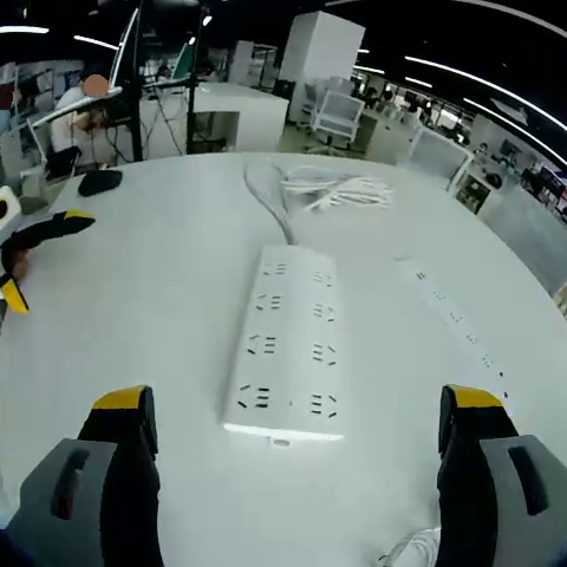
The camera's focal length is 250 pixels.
Let's figure out how wide the white power strip at (281, 343) is. A rough figure will do.
=> 91 millimetres
Locate the black mouse and estimate the distance from the camera (millimetres).
=> (100, 181), 343 millimetres
Does the photo show a round white table? (yes/no)
=> Yes
